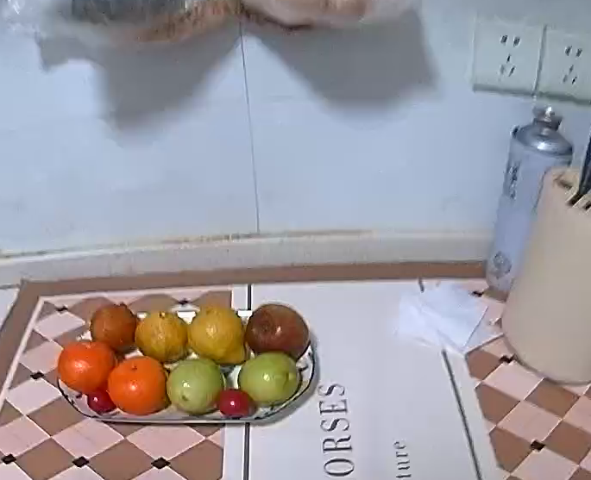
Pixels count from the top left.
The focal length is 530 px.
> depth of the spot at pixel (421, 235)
Approx. 71.5 centimeters.
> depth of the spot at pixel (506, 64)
Approx. 58.2 centimeters.
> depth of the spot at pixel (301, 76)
Approx. 59.0 centimeters.
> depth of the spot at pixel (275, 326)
Approx. 53.0 centimeters.
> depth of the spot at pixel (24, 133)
Approx. 59.0 centimeters.
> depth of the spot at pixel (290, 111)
Approx. 61.4 centimeters.
